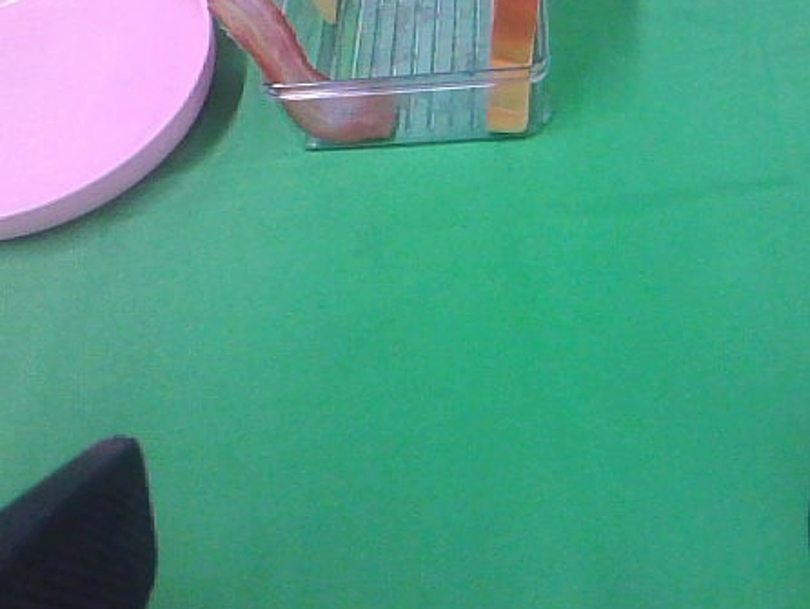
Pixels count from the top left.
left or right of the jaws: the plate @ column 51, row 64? Left
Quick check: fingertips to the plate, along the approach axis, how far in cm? 39 cm
